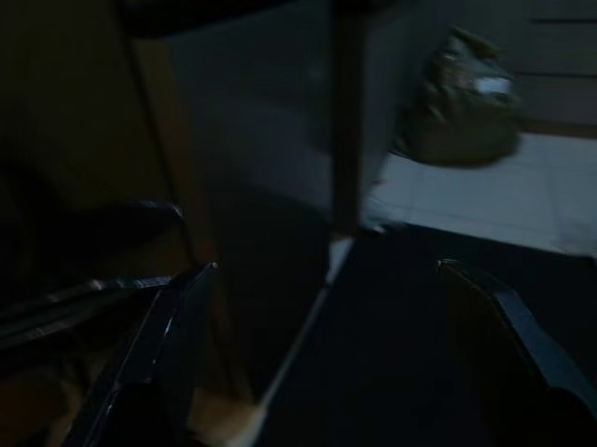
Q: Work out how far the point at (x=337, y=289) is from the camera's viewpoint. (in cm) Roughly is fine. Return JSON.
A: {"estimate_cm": 107}
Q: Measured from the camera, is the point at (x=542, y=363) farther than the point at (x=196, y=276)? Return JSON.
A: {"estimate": false}
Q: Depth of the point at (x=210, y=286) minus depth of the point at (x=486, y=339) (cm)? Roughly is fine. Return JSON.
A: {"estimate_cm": 3}
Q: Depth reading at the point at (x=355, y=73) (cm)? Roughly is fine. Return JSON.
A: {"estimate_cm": 98}
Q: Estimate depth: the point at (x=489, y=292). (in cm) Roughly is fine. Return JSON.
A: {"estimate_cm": 8}
